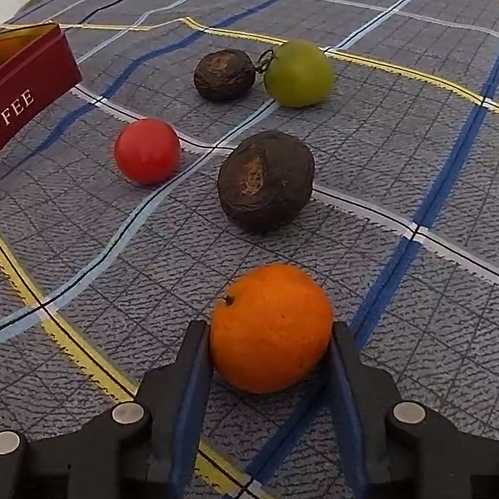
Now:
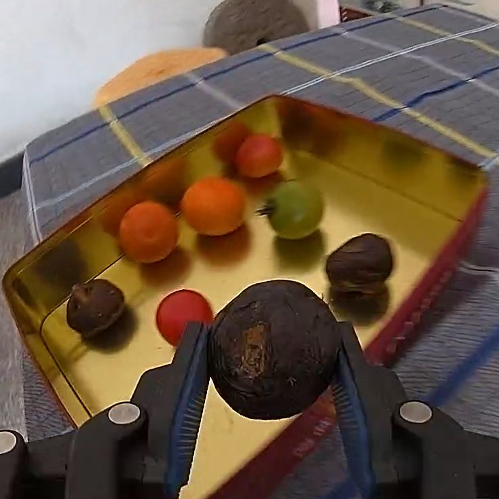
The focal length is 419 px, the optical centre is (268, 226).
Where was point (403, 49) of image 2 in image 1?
out of view
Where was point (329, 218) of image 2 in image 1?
out of view
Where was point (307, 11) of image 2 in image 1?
out of view
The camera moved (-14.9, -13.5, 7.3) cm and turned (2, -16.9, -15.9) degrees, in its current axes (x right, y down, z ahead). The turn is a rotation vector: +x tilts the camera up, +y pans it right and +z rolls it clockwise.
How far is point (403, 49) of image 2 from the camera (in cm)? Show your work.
In image 1: out of view, so can't triangulate
Depth ≈ 46.0 cm
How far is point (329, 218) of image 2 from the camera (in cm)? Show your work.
In image 1: out of view, so can't triangulate
Depth ≈ 26.9 cm
